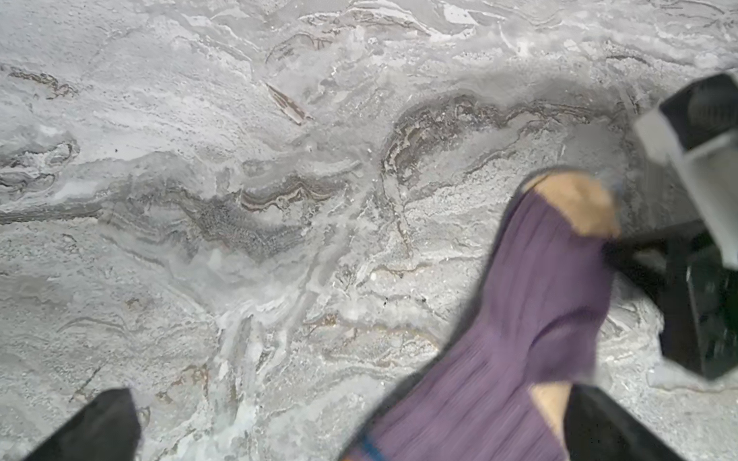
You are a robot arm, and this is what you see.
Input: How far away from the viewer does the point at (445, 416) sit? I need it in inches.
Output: 13.0 inches
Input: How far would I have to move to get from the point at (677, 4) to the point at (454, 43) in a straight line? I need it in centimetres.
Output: 23.0 centimetres
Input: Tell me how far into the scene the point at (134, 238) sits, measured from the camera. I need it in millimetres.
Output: 364 millimetres
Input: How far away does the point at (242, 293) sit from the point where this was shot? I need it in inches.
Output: 13.9 inches
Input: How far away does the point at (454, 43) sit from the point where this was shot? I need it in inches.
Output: 16.5 inches
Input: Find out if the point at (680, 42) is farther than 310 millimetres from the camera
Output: Yep
